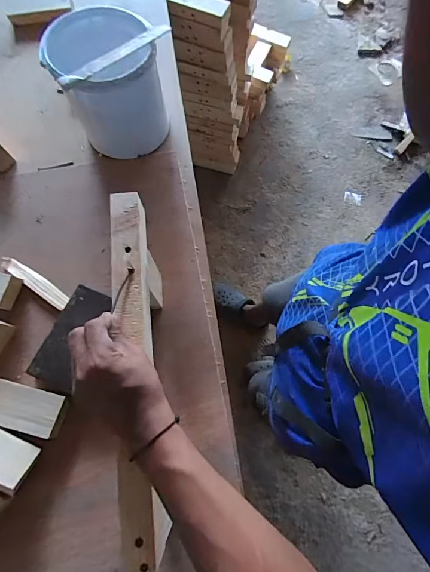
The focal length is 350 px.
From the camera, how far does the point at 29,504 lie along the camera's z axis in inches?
22.96

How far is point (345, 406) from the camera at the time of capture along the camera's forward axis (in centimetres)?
31.4

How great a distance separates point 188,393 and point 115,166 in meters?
0.46

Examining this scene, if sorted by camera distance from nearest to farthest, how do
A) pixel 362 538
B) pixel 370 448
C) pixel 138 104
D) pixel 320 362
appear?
pixel 370 448 → pixel 320 362 → pixel 138 104 → pixel 362 538

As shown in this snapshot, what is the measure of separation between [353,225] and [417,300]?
1.43 metres

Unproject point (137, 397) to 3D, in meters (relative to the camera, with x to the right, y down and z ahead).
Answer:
(-0.074, 0.108, 0.360)

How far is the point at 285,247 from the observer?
1.54 metres

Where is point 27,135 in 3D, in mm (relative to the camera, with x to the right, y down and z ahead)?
(-392, -319, 745)

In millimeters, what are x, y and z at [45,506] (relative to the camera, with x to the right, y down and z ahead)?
(-256, 334, 584)

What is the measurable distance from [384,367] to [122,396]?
0.24 m

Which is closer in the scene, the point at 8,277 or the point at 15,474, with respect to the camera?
the point at 15,474

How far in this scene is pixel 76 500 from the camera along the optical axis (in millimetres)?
586

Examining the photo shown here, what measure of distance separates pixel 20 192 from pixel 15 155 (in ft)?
0.29

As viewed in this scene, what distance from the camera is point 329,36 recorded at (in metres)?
1.83

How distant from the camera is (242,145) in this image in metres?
1.63

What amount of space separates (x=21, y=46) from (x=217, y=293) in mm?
964

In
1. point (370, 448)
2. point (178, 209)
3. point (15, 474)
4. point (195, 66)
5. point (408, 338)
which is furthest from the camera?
point (195, 66)

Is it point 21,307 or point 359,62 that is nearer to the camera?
point 21,307

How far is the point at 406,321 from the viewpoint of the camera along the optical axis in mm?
239

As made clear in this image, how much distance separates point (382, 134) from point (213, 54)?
109.5 centimetres

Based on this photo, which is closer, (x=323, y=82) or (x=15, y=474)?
(x=15, y=474)

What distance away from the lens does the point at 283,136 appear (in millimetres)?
1657

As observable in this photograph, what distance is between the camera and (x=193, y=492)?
323 millimetres
